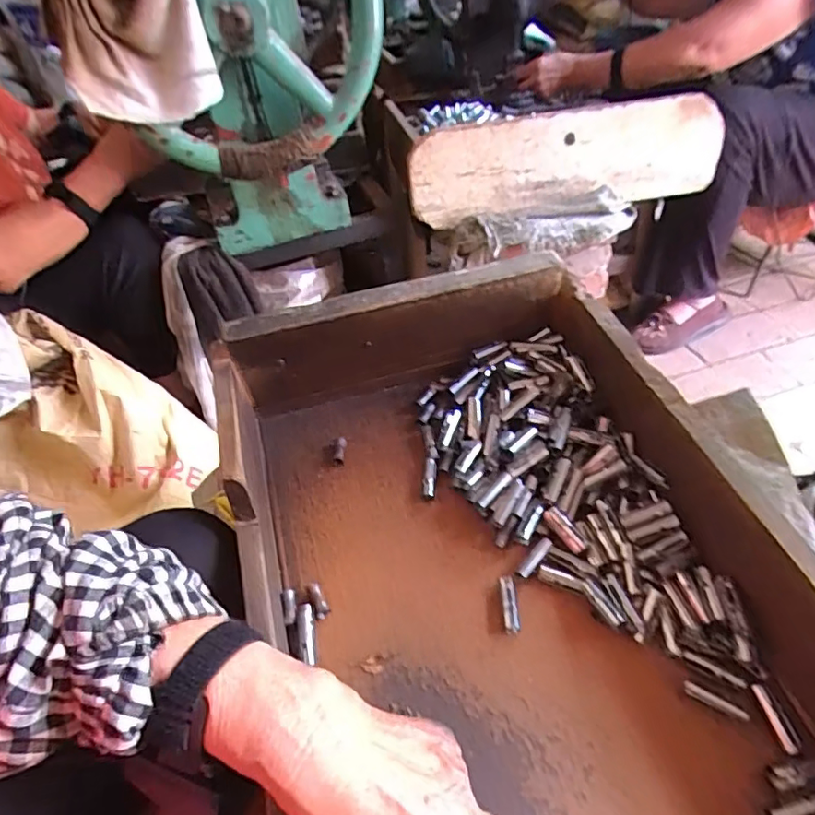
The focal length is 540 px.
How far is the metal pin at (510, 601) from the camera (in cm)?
39.2
